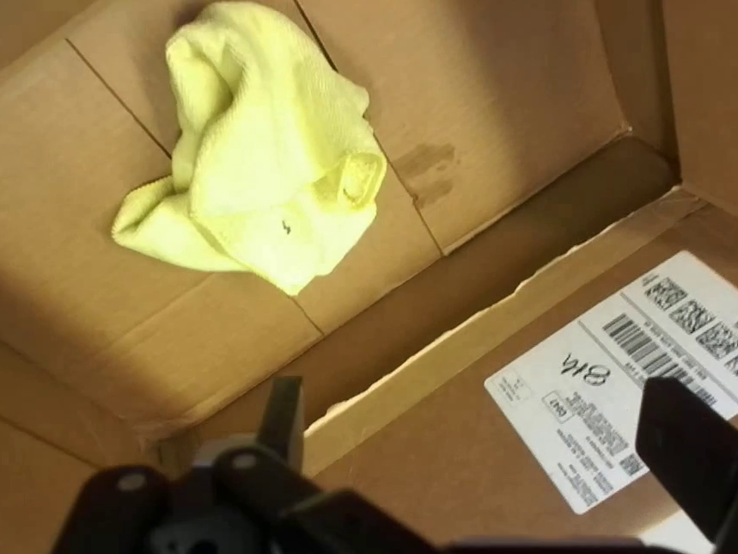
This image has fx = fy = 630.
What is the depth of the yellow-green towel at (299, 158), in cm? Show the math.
True size ~ 13.2 cm
Edges: (178, 123), (382, 183)
Size in the image = sqrt((382 - 178)**2 + (183 - 123)**2) = 213 px
Depth = focal length * true size / size in the image = 630 * 13.2 / 213 = 39.0 cm
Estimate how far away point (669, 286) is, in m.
0.400
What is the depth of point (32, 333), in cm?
43.7
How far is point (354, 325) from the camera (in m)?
0.521
